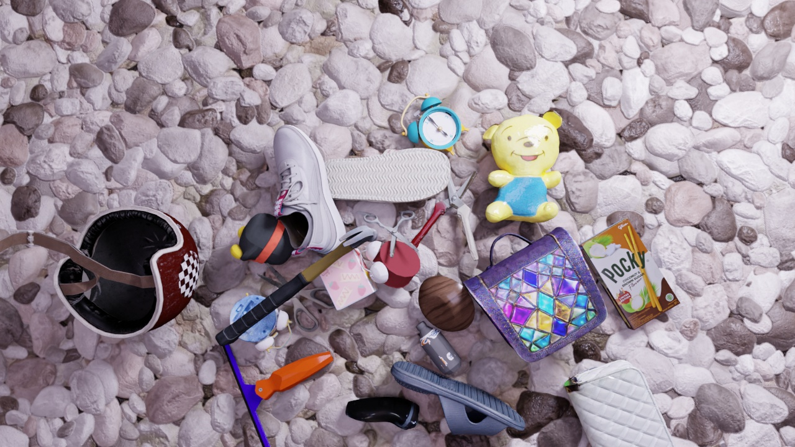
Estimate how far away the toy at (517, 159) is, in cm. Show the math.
Opposite edges: (524, 114), (523, 221)
Real size parallel to the image plane ~ 20.4 cm
Size in pixels = sqrt((524 - 523)**2 + (221 - 114)**2) = 107 px
Focal length ~ 570 px
Depth = focal length * real size / size in pixels = 570 * 20.4 / 107 = 108.7 cm
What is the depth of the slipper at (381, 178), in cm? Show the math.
Opposite edges: (328, 183), (450, 171)
Real size parallel to the image plane ~ 24.0 cm
Size in pixels = sqrt((450 - 328)**2 + (183 - 171)**2) = 123 px
Depth = focal length * real size / size in pixels = 570 * 24.0 / 123 = 111.2 cm
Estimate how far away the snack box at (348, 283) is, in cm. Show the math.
Opposite edges: (340, 258), (360, 300)
Real size parallel to the image plane ~ 8.9 cm
Size in pixels = sqrt((360 - 340)**2 + (300 - 258)**2) = 47 px
Depth = focal length * real size / size in pixels = 570 * 8.9 / 47 = 107.9 cm
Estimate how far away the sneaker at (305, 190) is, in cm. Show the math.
Opposite edges: (282, 125), (323, 253)
Real size parallel to the image plane ~ 25.3 cm
Size in pixels = sqrt((323 - 282)**2 + (253 - 125)**2) = 134 px
Depth = focal length * real size / size in pixels = 570 * 25.3 / 134 = 107.6 cm
